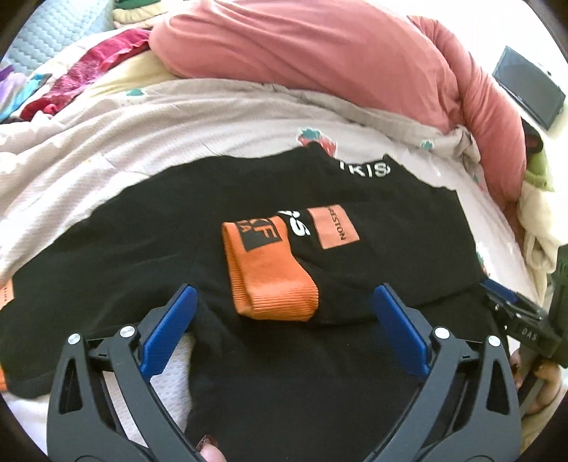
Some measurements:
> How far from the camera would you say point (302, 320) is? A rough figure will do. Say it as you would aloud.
Fifteen centimetres.
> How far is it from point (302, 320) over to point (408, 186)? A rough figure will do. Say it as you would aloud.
Twenty-five centimetres.
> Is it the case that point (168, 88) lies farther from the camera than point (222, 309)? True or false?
True.
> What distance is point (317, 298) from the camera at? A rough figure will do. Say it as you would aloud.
Fourteen centimetres.
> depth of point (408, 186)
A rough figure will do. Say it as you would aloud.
Twenty-eight centimetres.
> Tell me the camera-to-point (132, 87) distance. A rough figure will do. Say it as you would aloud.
Thirty centimetres.
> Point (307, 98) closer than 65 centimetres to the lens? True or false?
True.
